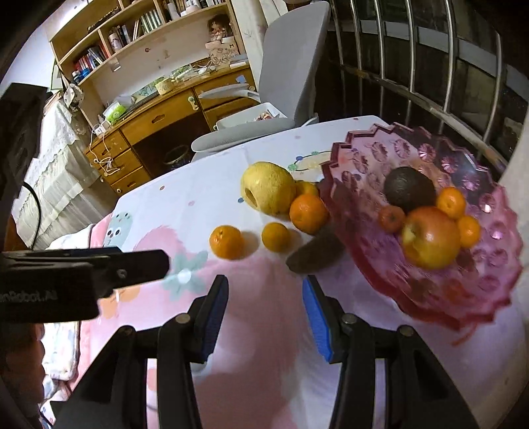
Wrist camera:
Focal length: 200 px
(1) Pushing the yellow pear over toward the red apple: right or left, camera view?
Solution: Right.
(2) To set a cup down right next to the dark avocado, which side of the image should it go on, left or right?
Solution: Right.
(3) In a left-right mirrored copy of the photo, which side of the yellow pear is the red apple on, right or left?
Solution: Left.
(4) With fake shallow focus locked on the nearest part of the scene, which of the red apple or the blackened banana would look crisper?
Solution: The red apple.
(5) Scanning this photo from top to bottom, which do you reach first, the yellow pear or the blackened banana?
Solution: The yellow pear.
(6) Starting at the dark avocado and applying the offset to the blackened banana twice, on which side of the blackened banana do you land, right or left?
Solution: Left.
